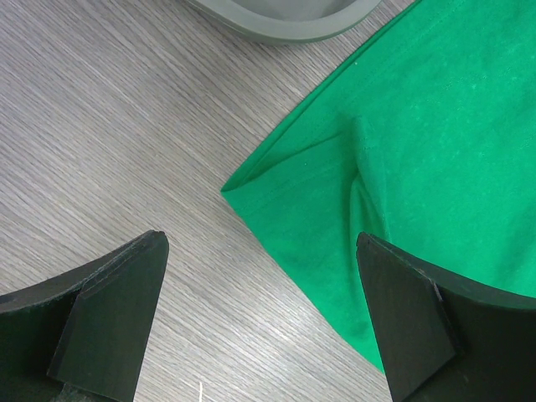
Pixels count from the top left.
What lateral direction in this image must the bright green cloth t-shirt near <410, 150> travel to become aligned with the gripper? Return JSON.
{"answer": "left"}
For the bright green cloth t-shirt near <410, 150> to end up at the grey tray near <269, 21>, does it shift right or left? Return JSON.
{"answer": "left"}
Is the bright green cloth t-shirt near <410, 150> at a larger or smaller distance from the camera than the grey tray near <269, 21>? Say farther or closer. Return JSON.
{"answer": "farther"}
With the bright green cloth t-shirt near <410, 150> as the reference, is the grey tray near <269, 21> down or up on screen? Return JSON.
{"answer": "up"}
